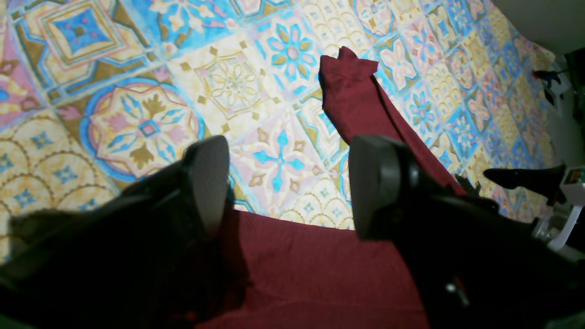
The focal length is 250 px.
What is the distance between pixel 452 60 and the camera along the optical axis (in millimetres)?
482

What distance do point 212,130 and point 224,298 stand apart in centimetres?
14.8

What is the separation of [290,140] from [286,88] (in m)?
0.06

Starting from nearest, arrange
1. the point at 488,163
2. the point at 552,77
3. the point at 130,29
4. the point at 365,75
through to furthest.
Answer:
the point at 130,29, the point at 365,75, the point at 488,163, the point at 552,77

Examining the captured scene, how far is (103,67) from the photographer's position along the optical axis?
0.642ft

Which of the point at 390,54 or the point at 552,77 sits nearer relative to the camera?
the point at 390,54

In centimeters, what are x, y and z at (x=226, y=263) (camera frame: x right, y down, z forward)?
(-6.3, 8.7, 22.2)

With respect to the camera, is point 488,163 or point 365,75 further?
point 488,163

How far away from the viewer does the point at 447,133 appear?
17.23 inches

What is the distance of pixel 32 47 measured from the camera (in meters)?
0.17

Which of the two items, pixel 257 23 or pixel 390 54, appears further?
pixel 390 54

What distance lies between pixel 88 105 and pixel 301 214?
208 millimetres

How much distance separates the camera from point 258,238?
0.782 feet

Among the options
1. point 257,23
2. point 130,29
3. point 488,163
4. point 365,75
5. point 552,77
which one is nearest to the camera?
point 130,29

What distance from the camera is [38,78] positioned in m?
0.17

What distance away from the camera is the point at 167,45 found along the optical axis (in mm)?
222

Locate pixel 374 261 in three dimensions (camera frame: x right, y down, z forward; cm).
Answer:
(9.6, 11.6, 30.3)

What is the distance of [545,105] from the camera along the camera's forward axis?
0.74 meters

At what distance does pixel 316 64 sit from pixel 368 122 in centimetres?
10.4

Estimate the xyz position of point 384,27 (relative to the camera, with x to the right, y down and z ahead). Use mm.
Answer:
(136, -216, 385)

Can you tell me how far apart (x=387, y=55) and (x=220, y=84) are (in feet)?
0.89

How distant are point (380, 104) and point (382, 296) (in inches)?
9.88

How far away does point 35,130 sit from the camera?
0.17 metres
